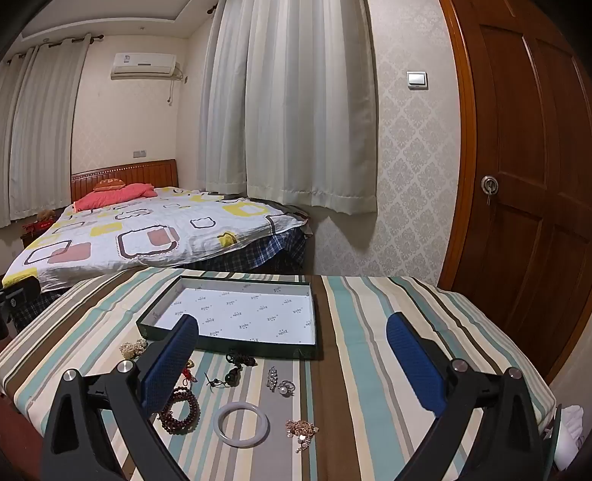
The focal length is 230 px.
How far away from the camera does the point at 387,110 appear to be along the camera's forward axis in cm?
82.7

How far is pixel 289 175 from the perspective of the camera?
3.706 ft

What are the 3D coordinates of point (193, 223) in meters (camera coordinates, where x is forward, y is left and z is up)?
(1.003, 0.473, 0.085)

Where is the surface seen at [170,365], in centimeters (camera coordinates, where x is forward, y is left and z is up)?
(7.4, 5.0, -5.0)

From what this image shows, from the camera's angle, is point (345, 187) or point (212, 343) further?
point (345, 187)

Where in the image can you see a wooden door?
(532,182)

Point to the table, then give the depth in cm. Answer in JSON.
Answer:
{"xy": [373, 334], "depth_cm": 41.1}

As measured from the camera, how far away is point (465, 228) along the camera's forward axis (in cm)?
71.1

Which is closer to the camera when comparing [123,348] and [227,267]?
[123,348]

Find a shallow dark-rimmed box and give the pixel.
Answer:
[311, 326]

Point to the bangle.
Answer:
(241,425)

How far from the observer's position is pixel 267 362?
1.113 ft

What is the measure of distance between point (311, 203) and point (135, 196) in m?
1.807

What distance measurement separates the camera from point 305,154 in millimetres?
1096

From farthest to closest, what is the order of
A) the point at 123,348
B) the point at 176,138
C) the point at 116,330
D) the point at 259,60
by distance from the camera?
1. the point at 176,138
2. the point at 259,60
3. the point at 116,330
4. the point at 123,348

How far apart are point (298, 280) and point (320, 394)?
38.6 centimetres

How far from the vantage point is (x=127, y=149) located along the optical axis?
2095mm

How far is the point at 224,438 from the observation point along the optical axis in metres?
0.197

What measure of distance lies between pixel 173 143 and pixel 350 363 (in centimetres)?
313.3

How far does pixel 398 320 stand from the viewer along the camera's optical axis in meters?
0.101

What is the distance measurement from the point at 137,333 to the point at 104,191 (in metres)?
2.177
